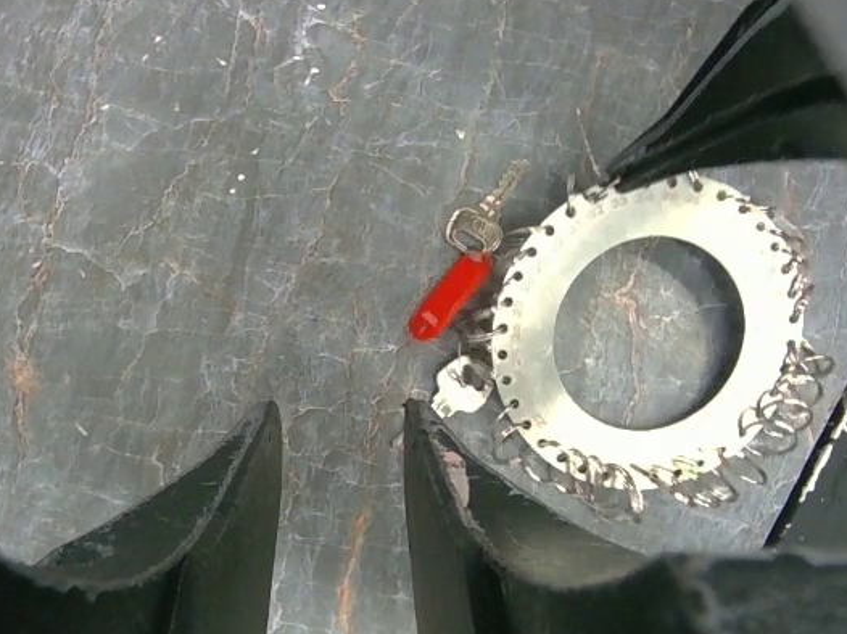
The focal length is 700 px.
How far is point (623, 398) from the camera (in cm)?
31.6
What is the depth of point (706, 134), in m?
0.224
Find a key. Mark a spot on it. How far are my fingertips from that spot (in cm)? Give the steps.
Where the fingertips would meet: pixel (339, 415), depth ≈ 14.9 cm
Key: pixel (464, 378), depth ≈ 31.4 cm
Forward = object depth - fingertip depth = 31.4 - 14.9 = 16.5 cm
Right of the fingertips ≈ 5.4 cm
Down from the fingertips ≈ 0.4 cm
Distance = √(forward² + right² + down²) = √(16.5² + 5.4² + 0.4²) = 17.4 cm
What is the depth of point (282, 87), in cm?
32.4
